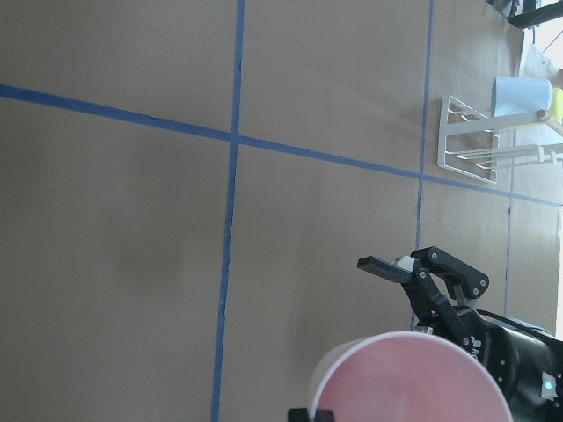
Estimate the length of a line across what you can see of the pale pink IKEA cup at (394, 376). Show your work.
True size ≈ 9.5 cm
Edges: (312, 376), (491, 376)
Size in pixels = 491 − 312 = 179 px
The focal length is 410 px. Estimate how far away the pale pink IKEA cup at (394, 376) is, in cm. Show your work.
Depth = focal length × true size ÷ size in pixels = 410 × 9.5 ÷ 179 = 21.8 cm
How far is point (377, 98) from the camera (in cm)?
63.2
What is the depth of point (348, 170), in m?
0.59
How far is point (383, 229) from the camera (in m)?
0.65
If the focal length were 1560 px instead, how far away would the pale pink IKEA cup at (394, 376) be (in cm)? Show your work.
Depth = focal length × true size ÷ size in pixels = 1560 × 9.5 ÷ 179 = 82.8 cm
